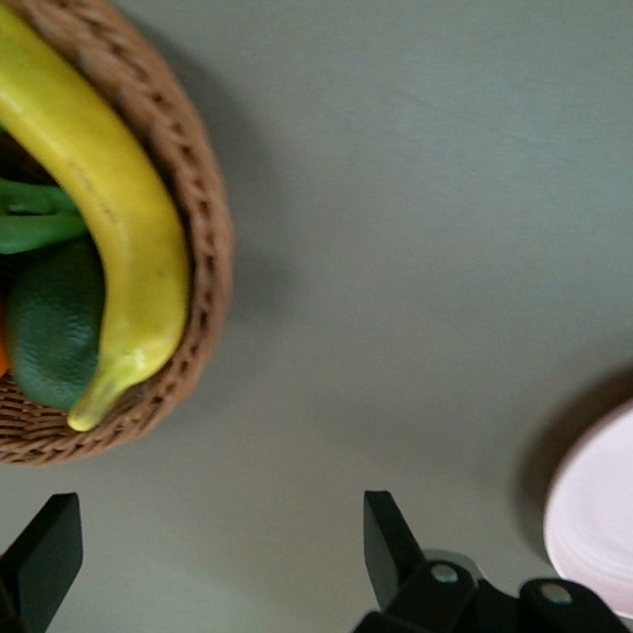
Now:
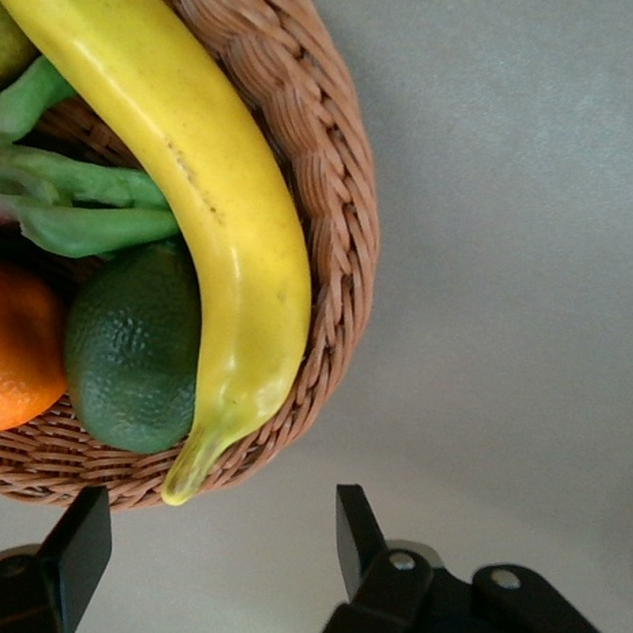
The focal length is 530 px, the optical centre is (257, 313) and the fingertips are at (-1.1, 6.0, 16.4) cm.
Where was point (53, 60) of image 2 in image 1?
out of view
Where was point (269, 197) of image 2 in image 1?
[151, 201]
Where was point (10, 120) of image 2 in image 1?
out of view
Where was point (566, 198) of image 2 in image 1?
[399, 198]
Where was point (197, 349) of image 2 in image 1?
[101, 318]
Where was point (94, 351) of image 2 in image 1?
[24, 323]
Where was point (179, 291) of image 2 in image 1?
[89, 276]
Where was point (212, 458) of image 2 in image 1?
[111, 396]
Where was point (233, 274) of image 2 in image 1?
[124, 258]
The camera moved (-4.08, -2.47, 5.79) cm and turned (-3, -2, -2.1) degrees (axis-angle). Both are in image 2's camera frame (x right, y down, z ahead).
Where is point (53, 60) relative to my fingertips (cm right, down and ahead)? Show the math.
Match in image 1: out of view, so can't triangulate
Estimated depth ~ 16.0 cm
Right of the camera = (x - centre x) * depth / focal length = (53 - 257) * 16.0 / 530 = -6.2 cm
Down from the camera = (y - centre y) * depth / focal length = (60 - 313) * 16.0 / 530 = -7.6 cm
Offset = (right, down, depth) - fingertips = (-6.2, -7.6, 16.0) - (-1.1, 6.0, 16.4) = (-5.1, -13.6, -0.4) cm
Would the fingertips close on that exact spot? no
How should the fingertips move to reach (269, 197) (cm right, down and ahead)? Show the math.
Match in image 1: (151, 201)
Lens distortion: small
Corrected for the turn = (151, 201) rotated by (3, 2, 2.1) degrees = (174, 169)
Parallax in x = 174 - 269 = -95 px
Pixels from centre = 174 - 257 = -83 px
Depth = (focal length * move right - pixels from centre * move ahead) / parallax = (530 * (-4.08) - (-83) * 5.79) / (-95) = (-2162.4 - (-480.57)) / (-95) = -1681.83 / (-95) = 17.7 cm
Right of the camera = (x - centre x) * depth / focal length = (269 - 257) * 17.7 / 530 = 0.4 cm
Down from the camera = (y - centre y) * depth / focal length = (197 - 313) * 17.7 / 530 = -3.9 cm
Offset = (right, down, depth) - fingertips = (0.4, -3.9, 17.7) - (-1.1, 6.0, 16.4) = (1.5, -9.9, 1.3) cm
Would the fingertips close on that exact spot? no
